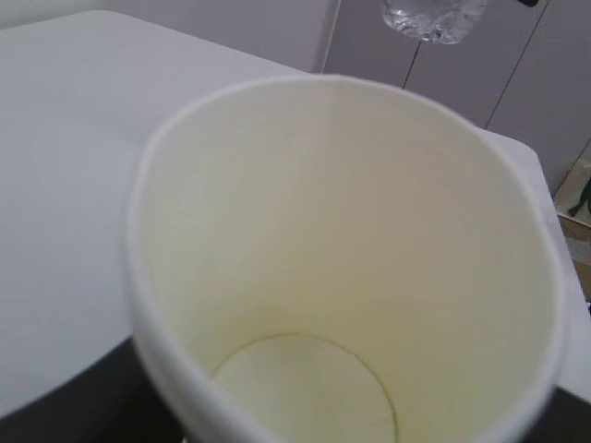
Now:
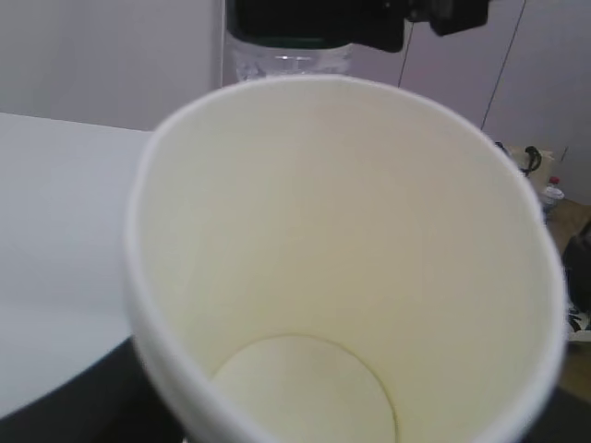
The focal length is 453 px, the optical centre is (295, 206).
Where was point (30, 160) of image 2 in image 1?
[197, 69]
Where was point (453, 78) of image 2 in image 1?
[568, 89]
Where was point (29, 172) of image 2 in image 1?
[196, 78]
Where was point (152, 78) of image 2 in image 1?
[273, 35]
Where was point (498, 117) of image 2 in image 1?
out of view
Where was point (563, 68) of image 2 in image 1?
out of view
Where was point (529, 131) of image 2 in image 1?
out of view
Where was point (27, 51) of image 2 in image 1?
out of view
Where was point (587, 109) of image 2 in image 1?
out of view
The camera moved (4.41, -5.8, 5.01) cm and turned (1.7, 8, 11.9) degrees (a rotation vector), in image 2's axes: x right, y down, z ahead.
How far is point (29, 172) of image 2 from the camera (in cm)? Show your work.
Same point in image 1: (196, 78)
Lens distortion: small
With the camera's turn undone = (196, 78) rotated by (-1.7, -8, -11.9) degrees = (104, 118)
Disparity in x = 104 - 29 = 75 px
Pixels from centre = 104 - 295 = -191 px
Depth = (focal length * move right - pixels from centre * move ahead) / disparity = (453 * 4.41 - (-191) * 5.01) / 75 = (1997.73 - (-956.91)) / 75 = 2954.64 / 75 = 39.4 cm
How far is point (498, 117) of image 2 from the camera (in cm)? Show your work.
Same point in image 1: out of view, so can't triangulate
Depth ≈ 193.6 cm
